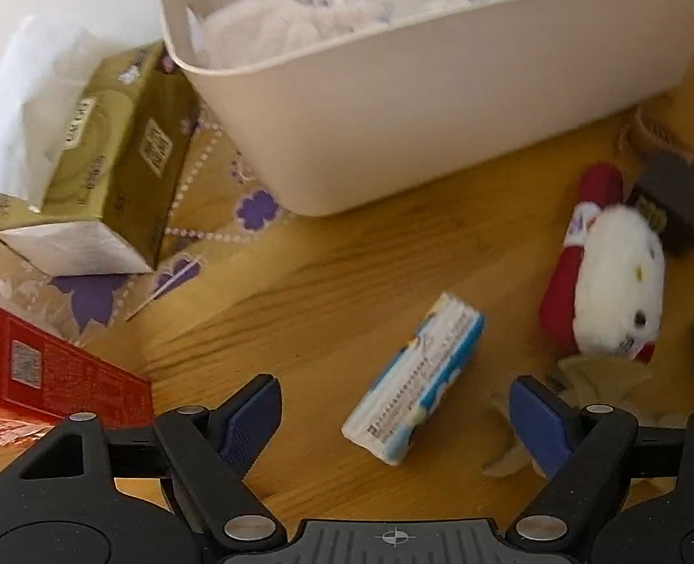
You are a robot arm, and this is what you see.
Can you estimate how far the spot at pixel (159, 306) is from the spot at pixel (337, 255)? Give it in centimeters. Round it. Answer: Somewhere around 10 centimetres.
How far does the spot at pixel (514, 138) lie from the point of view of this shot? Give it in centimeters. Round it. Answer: About 24 centimetres from the camera.
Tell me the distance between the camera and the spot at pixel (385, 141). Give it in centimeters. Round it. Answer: It's roughly 21 centimetres from the lens.
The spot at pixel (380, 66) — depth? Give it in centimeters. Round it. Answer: Its depth is about 16 centimetres.
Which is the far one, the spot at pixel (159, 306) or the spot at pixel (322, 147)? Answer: The spot at pixel (159, 306) is further away.
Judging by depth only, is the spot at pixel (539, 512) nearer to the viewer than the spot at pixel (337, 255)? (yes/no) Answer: Yes.
